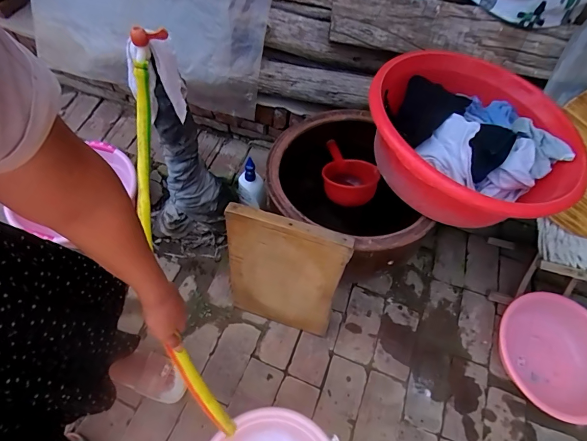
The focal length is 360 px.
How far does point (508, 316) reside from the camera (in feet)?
4.028

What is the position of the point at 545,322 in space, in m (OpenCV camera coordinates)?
(0.837, 0.336, 1.185)

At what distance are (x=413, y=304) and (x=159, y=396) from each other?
0.870m

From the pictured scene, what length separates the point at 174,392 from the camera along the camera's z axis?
1.083 metres

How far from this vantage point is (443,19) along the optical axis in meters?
1.030

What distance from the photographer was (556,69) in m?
0.995

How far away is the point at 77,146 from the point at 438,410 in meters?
1.198

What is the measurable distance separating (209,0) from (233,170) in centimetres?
63.6

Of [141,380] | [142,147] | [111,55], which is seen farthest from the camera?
[111,55]

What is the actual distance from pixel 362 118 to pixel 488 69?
374 millimetres

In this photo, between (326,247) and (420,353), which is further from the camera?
(420,353)

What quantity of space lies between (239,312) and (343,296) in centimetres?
36.4

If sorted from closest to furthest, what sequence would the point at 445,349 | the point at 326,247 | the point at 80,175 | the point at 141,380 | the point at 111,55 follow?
the point at 80,175
the point at 326,247
the point at 141,380
the point at 445,349
the point at 111,55

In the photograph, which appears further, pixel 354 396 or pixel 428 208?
pixel 354 396

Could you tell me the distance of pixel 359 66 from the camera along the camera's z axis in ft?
4.190

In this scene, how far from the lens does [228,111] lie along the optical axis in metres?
1.431

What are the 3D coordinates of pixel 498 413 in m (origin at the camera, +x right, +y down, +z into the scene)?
(0.632, 0.593, 1.111)

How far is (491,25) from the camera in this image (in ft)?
3.255

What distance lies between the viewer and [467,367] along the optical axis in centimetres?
117.8

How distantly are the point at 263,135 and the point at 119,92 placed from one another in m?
0.733

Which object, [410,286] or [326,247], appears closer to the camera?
[326,247]

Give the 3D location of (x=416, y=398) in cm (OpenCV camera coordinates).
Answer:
(38.4, 55.3, 112.5)

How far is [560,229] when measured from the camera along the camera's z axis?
110.3cm
